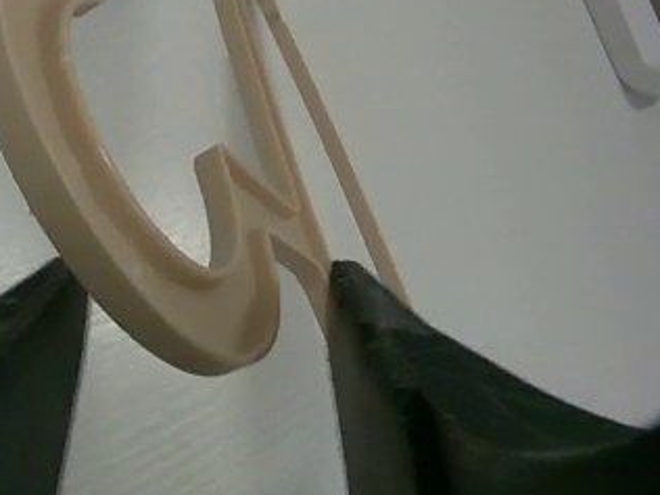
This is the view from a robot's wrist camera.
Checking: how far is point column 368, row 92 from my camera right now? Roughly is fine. 0.39 m
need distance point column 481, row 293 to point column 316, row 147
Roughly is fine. 0.11 m
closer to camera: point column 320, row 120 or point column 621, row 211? point column 320, row 120
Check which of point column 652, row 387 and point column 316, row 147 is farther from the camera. point column 652, row 387
